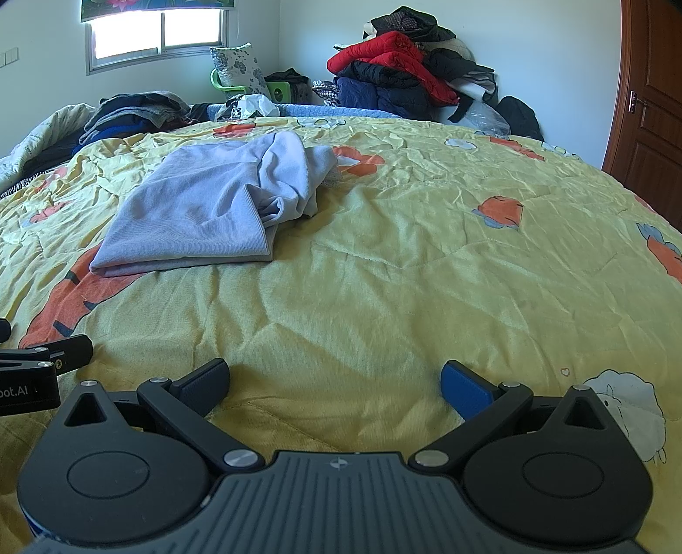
### Point [89, 112] vs point [364, 322]: is the first one nearer the camera?
no

### Depth comparison between point [323, 36] and point [133, 113]: which is farther?
point [323, 36]

### From where this photo was taken, how far away is point [513, 392], in mm? A rough figure will do.
I'd estimate 79 mm.

